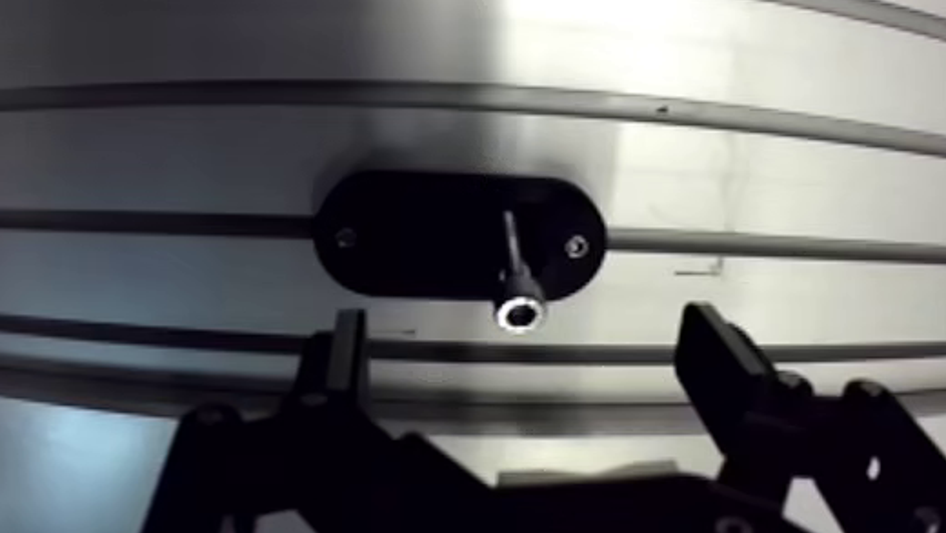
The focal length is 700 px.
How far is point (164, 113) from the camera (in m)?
0.240
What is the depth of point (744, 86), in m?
0.229
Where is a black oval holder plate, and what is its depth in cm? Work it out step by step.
Position in the image: (410, 233)
Endpoints: (313, 232), (606, 241)
Apparent size = sqrt((606 - 313)**2 + (241 - 232)**2) = 293 px
Physical size ~ 10.4 cm
Depth = focal length * physical size / apparent size = 700 * 10.4 / 293 = 24.8 cm
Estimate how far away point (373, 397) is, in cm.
28.3
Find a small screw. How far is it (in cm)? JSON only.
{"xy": [575, 246], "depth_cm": 24.3}
